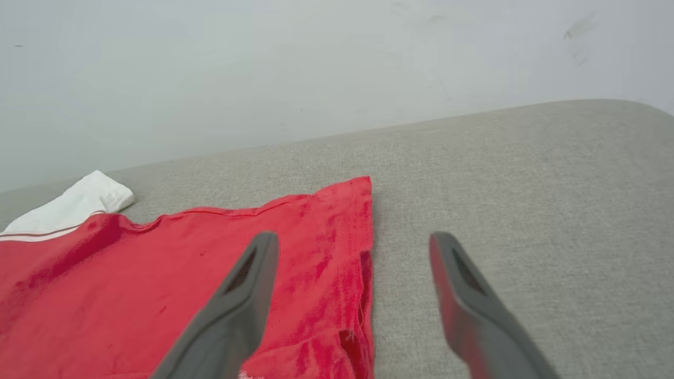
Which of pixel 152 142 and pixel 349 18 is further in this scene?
pixel 152 142

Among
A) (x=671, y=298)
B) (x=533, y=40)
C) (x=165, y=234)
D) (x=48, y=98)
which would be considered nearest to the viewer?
(x=671, y=298)

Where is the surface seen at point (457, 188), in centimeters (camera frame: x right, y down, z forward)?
(10.0, -0.1, 31.7)

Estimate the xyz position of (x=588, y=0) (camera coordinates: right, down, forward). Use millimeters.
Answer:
(360, -272, 550)

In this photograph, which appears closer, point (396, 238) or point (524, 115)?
point (396, 238)

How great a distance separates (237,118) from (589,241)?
0.573 meters

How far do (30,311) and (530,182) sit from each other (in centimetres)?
41.2

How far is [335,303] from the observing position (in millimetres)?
235

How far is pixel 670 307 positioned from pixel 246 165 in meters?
0.390

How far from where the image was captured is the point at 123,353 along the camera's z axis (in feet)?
0.787

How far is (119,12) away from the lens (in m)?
0.601

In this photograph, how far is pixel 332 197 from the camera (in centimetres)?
31.9

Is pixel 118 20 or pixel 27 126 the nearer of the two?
pixel 118 20

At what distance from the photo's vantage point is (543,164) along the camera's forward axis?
1.070ft

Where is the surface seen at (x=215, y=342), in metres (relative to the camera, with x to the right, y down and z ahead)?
(-0.023, 0.029, 0.071)

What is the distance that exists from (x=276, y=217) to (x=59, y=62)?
22.37 inches

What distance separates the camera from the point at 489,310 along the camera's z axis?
2.94 inches

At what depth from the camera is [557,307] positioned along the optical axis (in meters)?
0.211

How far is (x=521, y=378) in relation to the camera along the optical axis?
0.061 meters

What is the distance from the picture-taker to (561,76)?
610mm

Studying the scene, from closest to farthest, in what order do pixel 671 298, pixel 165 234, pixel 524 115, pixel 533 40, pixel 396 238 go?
pixel 671 298, pixel 396 238, pixel 165 234, pixel 524 115, pixel 533 40

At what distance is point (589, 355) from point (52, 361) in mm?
328

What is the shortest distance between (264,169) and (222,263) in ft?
0.497
